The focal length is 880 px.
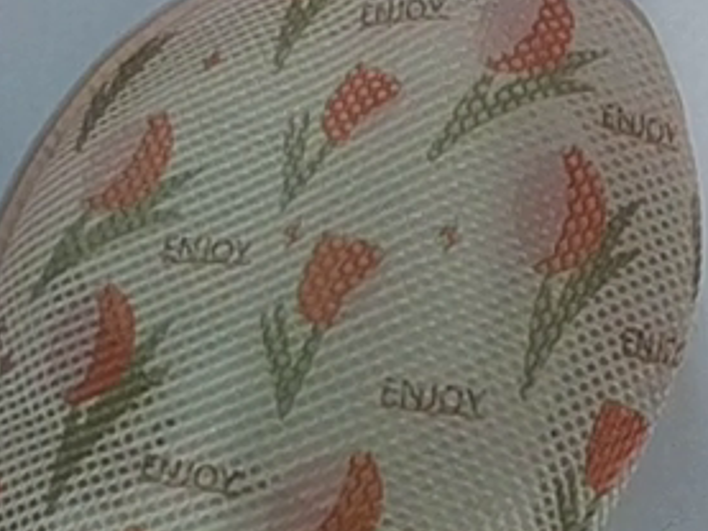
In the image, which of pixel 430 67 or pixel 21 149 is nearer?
pixel 430 67

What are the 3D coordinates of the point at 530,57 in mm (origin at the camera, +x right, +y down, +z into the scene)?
(41, -50, 202)

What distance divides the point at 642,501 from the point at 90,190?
0.164 m

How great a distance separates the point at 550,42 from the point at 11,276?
14.6 cm

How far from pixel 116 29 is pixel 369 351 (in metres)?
0.197

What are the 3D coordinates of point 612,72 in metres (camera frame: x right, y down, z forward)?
(0.062, -0.047, 0.202)

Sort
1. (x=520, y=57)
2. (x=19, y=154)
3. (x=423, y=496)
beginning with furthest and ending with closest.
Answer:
(x=19, y=154) > (x=520, y=57) > (x=423, y=496)

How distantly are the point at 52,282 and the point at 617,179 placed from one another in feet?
0.450

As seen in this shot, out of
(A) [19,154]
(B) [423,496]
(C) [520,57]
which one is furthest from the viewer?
(A) [19,154]

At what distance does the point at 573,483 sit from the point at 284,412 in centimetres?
6.5

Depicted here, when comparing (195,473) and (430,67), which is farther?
(430,67)

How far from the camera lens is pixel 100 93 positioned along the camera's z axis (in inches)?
9.09

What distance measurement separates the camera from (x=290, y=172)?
0.208m

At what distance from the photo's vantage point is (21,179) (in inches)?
8.93

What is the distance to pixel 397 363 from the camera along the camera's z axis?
0.184 m

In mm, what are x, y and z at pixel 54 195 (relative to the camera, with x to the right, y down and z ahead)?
(-77, -19, 217)

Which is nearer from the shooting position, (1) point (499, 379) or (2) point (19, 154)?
(1) point (499, 379)

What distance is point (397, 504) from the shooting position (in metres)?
0.175

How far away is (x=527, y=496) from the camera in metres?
0.180

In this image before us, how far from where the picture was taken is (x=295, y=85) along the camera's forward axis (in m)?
0.215

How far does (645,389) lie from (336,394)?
7.1 cm

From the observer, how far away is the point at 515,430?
182mm

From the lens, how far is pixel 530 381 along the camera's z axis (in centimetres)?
18.5
